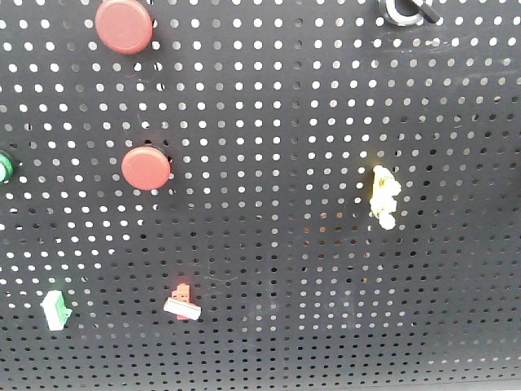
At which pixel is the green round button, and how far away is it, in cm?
(6, 164), 33.2 cm
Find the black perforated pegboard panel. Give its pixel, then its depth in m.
(273, 120), 0.342 m
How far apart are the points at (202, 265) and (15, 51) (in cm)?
24.3
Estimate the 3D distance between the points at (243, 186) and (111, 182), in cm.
11.9
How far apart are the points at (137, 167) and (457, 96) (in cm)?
27.7
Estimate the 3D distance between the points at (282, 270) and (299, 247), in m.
0.03
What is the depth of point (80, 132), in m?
0.34
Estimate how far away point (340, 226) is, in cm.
39.3
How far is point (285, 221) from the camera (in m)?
0.39
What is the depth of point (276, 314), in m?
0.44
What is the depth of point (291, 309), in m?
0.44
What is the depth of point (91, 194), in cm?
36.4
